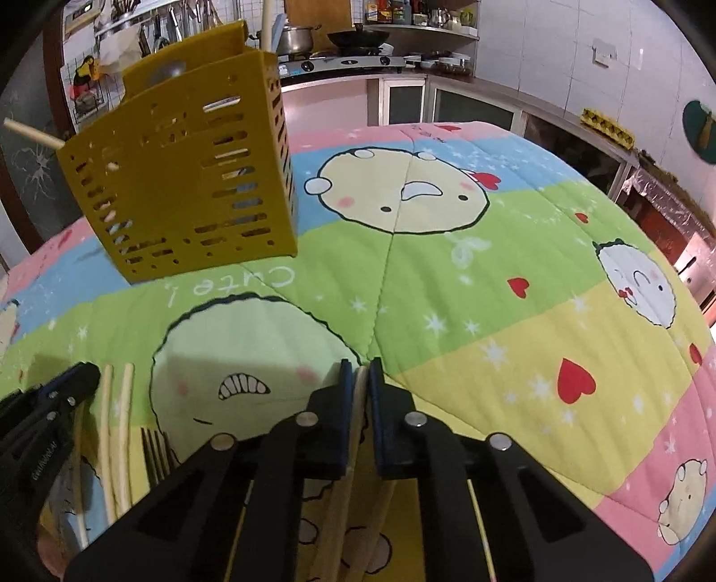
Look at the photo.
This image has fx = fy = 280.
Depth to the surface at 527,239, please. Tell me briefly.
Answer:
The camera is 17cm from the surface at 527,239.
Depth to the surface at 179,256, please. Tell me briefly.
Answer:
The camera is 16cm from the surface at 179,256.
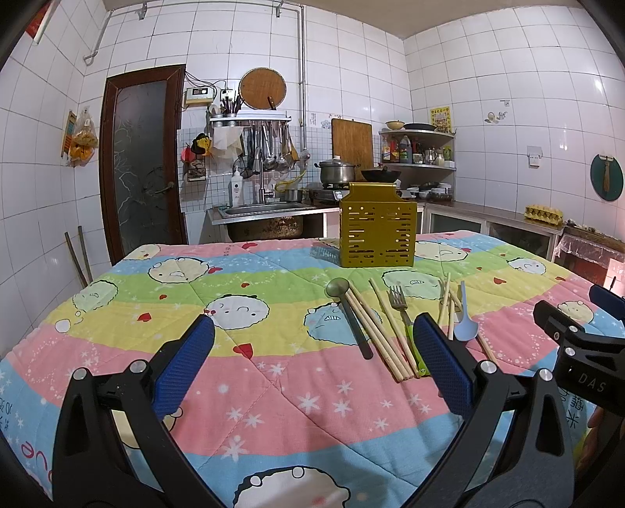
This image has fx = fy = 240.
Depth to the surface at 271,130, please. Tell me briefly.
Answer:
The camera is 158cm from the surface at 271,130.
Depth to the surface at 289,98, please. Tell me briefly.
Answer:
The camera is 165cm from the surface at 289,98.
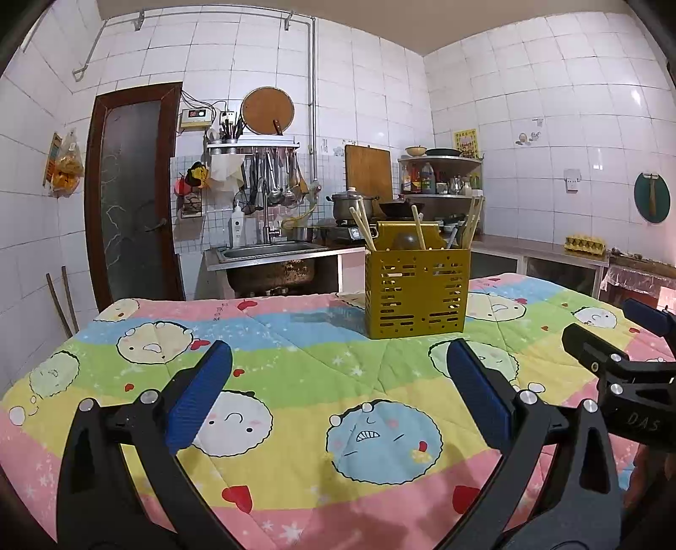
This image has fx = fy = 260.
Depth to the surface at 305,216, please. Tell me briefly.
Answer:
The camera is 173cm from the surface at 305,216.
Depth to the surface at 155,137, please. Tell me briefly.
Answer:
The camera is 118cm from the surface at 155,137.
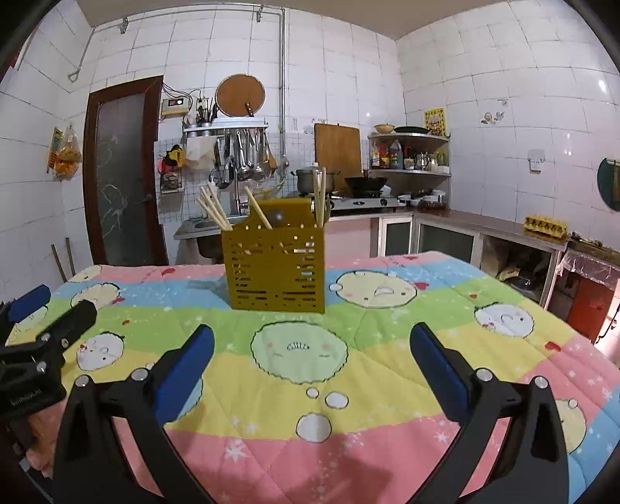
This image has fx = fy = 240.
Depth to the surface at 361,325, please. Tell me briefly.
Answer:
The camera is 31cm from the surface at 361,325.
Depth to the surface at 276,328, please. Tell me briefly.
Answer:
The camera is 31cm from the surface at 276,328.
